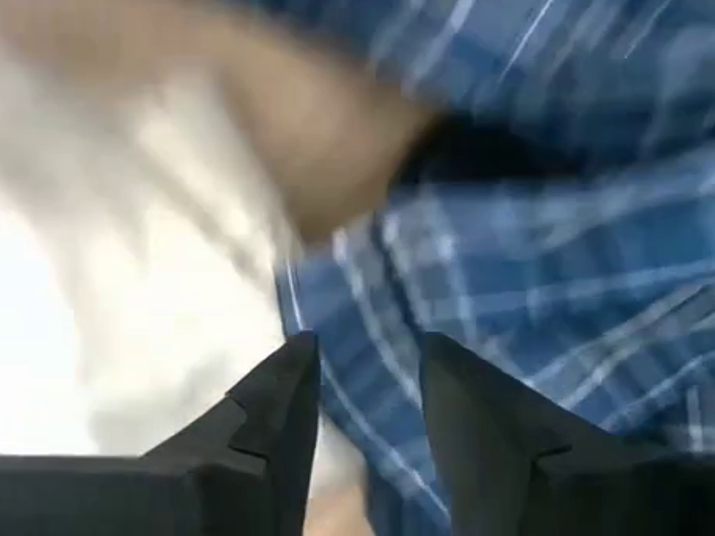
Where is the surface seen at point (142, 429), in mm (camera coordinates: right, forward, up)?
(-85, 195, -64)

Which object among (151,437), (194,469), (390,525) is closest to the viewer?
(194,469)

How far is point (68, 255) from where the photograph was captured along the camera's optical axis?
0.542ft

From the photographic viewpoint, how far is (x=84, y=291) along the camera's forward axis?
17.0cm

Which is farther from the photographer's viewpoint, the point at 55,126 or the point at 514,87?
the point at 514,87

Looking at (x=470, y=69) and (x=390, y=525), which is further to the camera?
(x=390, y=525)

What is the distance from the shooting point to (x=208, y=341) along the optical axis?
20.0cm

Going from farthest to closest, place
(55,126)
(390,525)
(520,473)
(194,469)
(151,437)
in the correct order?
(390,525)
(151,437)
(55,126)
(520,473)
(194,469)

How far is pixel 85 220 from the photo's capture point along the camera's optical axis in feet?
0.550

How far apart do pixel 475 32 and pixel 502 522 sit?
7.35 inches

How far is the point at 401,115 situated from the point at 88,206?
0.438 feet

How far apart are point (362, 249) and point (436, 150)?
6.4 centimetres

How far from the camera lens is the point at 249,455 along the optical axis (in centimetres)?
5.7

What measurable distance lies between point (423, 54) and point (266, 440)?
18.7 centimetres

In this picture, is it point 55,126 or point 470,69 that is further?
point 470,69

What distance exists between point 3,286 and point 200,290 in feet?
0.213

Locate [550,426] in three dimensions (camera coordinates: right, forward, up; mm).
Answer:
(25, 67, -21)

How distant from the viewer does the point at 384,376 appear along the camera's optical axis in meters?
0.218

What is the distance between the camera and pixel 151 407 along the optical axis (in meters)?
0.194

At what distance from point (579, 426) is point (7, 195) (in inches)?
6.73

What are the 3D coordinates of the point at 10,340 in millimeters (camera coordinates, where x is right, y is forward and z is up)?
(-118, 165, -25)

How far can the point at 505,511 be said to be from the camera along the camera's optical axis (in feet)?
0.223

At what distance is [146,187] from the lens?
0.182m
